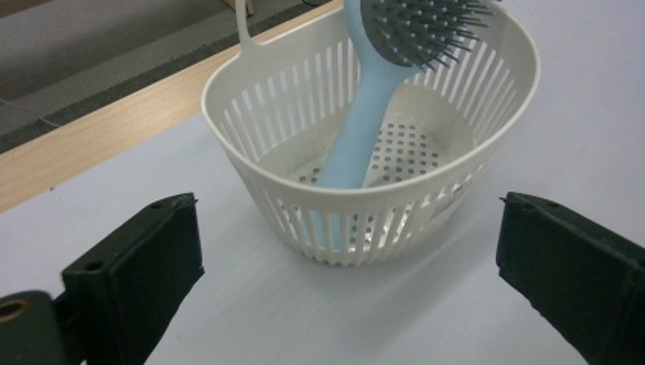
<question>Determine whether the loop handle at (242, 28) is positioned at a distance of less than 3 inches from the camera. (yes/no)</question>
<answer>No.</answer>
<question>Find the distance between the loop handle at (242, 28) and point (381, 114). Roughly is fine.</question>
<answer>3 inches.</answer>
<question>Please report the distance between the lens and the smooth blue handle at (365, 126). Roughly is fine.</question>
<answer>7 inches.</answer>
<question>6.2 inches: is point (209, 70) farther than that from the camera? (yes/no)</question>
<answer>Yes.</answer>
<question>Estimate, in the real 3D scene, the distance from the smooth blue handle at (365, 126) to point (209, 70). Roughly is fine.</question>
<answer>10 inches.</answer>
